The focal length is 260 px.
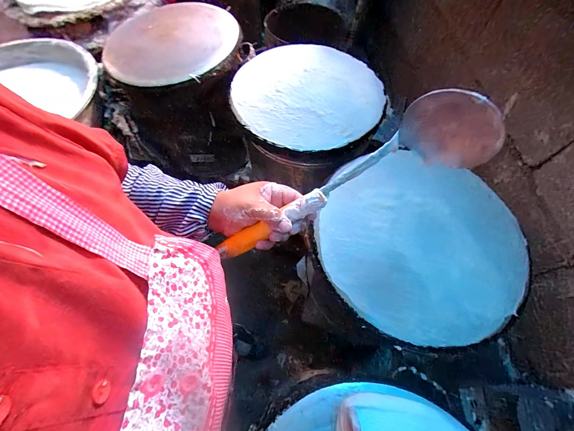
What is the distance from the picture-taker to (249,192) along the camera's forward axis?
0.324 m

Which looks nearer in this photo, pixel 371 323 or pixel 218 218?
pixel 218 218

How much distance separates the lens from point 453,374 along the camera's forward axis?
1.820ft

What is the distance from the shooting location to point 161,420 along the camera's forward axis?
7.20 inches

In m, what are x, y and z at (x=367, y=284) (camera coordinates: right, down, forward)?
(0.131, 0.112, 0.430)

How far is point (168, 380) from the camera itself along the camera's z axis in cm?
19.3

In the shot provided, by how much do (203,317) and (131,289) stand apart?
0.071m

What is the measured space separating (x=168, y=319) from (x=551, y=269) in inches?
27.08

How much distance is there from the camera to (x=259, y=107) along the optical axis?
0.628 metres

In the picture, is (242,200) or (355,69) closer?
(242,200)

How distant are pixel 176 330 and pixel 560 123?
2.402 ft

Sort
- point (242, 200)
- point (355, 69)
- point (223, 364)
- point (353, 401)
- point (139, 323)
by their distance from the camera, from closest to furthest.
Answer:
point (139, 323), point (223, 364), point (242, 200), point (353, 401), point (355, 69)

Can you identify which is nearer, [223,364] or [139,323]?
[139,323]

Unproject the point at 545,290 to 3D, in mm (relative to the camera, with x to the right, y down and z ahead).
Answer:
(515, 149, 525)

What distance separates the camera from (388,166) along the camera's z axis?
0.544 m

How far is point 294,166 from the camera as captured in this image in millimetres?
662

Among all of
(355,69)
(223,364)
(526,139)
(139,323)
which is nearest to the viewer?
(139,323)

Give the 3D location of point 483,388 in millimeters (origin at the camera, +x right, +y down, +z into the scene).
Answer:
(387, 342, 521)

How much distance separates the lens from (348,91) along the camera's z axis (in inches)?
25.28

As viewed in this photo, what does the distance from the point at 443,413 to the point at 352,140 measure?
500mm

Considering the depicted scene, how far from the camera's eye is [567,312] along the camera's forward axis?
485 mm

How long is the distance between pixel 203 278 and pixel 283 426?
263 millimetres

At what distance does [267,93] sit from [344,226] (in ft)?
1.263
